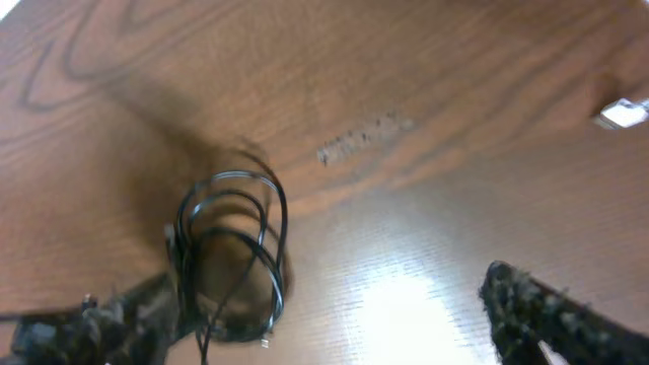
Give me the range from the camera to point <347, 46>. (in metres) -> Around 0.257 metres
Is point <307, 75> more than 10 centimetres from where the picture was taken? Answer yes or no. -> Yes
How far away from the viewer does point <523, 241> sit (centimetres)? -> Around 23.3 centimetres
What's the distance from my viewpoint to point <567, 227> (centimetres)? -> Around 22.2 centimetres
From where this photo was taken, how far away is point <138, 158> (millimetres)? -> Around 354 millimetres
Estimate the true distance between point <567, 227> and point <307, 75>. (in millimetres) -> Around 221 millimetres
